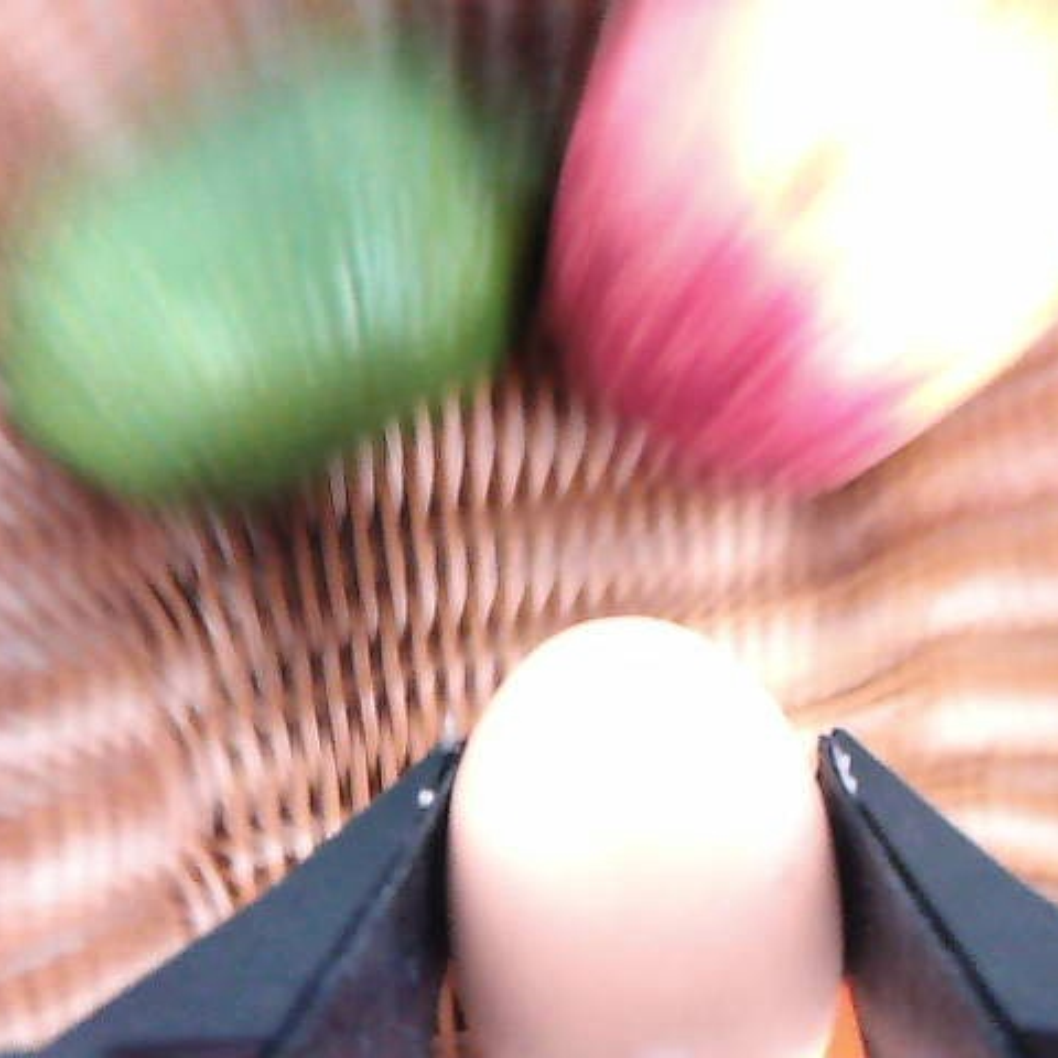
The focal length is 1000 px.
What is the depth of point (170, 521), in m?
0.180
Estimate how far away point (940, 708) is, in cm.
19.1
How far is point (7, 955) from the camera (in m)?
0.139
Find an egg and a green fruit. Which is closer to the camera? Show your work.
Egg: pixel (646, 887), depth ≈ 9.8 cm
Green fruit: pixel (223, 307), depth ≈ 13.5 cm
Depths: 9.8 < 13.5
Closer to the camera: egg
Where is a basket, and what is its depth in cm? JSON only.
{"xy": [1048, 607], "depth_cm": 16.9}
